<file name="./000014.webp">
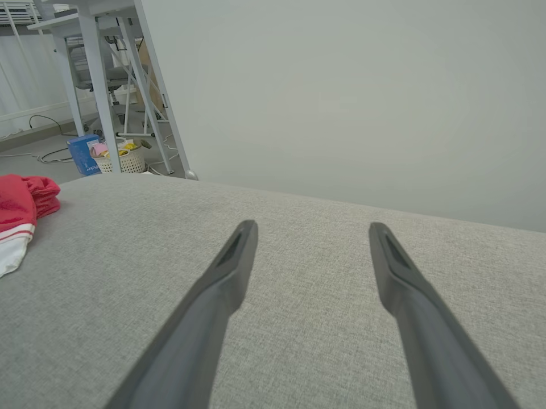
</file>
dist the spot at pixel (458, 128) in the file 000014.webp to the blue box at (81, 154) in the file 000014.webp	183.3cm
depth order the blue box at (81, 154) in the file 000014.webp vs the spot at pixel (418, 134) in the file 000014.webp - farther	the blue box at (81, 154) in the file 000014.webp
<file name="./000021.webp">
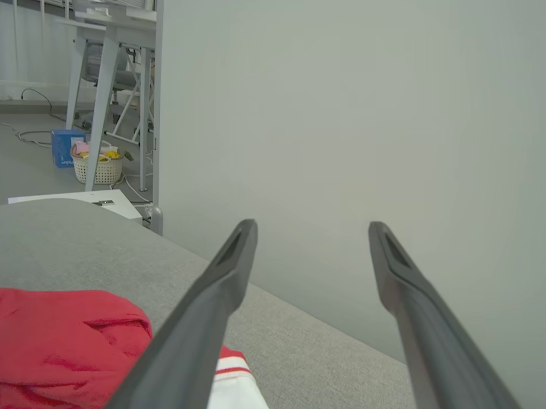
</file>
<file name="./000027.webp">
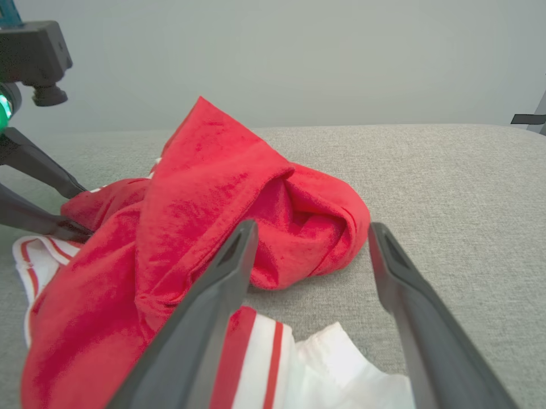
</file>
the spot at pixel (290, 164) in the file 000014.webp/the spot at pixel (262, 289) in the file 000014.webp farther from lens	the spot at pixel (290, 164) in the file 000014.webp
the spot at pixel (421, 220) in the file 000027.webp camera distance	19.9cm
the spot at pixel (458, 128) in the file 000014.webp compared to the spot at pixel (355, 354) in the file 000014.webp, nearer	the spot at pixel (355, 354) in the file 000014.webp
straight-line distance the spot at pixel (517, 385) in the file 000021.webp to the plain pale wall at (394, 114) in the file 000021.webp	51.5cm
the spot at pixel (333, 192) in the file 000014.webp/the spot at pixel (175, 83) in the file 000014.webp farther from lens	the spot at pixel (175, 83) in the file 000014.webp
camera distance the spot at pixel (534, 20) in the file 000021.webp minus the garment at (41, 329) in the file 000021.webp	5.4cm
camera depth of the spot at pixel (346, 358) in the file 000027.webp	13.1cm
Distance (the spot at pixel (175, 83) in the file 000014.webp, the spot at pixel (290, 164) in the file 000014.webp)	35.5cm
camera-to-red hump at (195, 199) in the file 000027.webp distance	14.4cm
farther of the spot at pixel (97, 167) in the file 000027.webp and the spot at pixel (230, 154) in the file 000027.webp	the spot at pixel (97, 167) in the file 000027.webp
